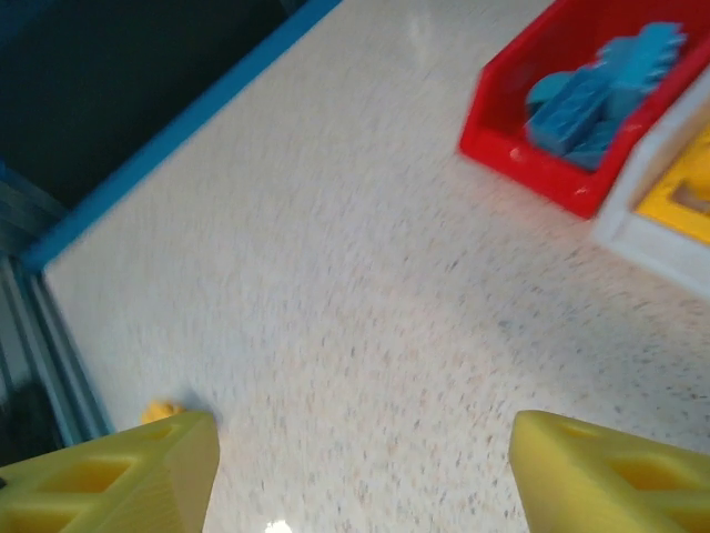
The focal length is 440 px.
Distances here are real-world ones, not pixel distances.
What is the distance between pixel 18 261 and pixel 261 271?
1.285ft

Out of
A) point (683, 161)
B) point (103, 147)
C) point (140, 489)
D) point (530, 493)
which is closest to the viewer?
point (140, 489)

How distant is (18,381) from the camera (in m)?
0.442

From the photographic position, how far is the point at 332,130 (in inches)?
18.44

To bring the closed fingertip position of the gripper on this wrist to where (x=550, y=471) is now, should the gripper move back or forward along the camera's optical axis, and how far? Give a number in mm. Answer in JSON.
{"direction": "back", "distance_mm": 17}

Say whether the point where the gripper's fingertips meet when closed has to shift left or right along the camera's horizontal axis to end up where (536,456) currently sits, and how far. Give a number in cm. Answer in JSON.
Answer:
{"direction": "right", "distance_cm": 3.3}

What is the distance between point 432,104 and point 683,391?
32.3 cm

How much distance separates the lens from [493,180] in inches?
14.49

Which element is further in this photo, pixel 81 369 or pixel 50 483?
pixel 81 369

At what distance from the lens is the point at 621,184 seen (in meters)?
0.262

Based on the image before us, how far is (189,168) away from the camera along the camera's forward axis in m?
0.524

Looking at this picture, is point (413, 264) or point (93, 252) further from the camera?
point (93, 252)

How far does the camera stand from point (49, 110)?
50.9cm

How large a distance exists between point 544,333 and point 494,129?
16.9 cm

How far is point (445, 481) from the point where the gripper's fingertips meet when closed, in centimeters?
21.0

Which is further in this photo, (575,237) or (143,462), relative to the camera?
(575,237)

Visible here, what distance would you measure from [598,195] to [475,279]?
0.328 ft

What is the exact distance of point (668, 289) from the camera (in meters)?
0.281

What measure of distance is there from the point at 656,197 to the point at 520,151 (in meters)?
0.092

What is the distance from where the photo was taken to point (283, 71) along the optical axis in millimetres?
557

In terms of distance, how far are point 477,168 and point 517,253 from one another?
9.3 cm

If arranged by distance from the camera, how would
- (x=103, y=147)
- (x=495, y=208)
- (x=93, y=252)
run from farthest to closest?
1. (x=103, y=147)
2. (x=93, y=252)
3. (x=495, y=208)

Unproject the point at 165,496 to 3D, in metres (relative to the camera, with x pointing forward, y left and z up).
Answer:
(0.070, 0.031, -0.037)

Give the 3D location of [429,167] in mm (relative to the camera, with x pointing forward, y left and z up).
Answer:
(398, -67, 95)

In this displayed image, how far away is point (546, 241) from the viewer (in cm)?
32.5

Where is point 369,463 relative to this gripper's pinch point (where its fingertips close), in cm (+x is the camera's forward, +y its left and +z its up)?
(19.8, -0.8, -9.5)

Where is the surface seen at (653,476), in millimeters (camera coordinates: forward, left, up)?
(70, -49, -34)
